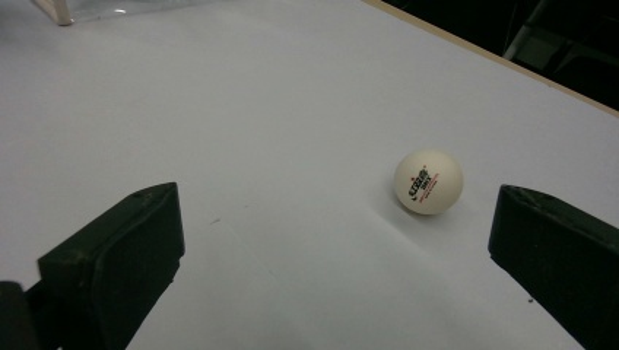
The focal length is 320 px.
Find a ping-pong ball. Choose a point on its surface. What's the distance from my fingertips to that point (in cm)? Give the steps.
Where the fingertips would meet: pixel (334, 193), depth ≈ 11.2 cm
Ping-pong ball: pixel (428, 178), depth ≈ 17.4 cm
Forward = object depth - fingertip depth = 17.4 - 11.2 = 6.2 cm
Right of the fingertips ≈ 5.7 cm
Down from the fingertips ≈ -0.4 cm
Straight-line distance = √(forward² + right² + down²) = √(6.2² + 5.7² + (-0.4)²) = 8.4 cm
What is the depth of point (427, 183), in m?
0.17
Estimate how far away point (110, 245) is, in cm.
5.8
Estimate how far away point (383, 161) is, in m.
0.23
